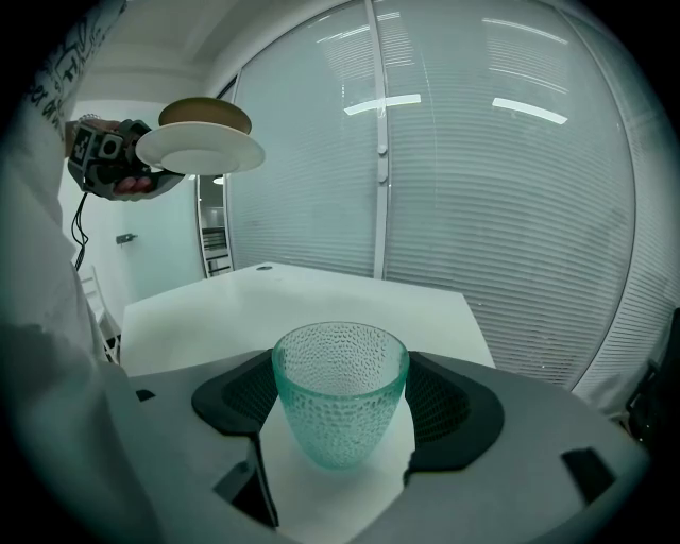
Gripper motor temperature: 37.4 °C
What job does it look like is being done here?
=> Handling tableware with grippers.
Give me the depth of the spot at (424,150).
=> Around 40.8 cm.
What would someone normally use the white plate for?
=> It is normally used for serving or holding food.
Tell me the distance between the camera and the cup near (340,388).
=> That's 10.5 cm.
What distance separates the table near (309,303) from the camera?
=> 35.1 cm, roughly.
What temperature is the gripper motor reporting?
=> 37.4 °C
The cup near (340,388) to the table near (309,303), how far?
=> Approximately 25.7 cm.
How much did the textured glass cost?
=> Can't tell from the photo.
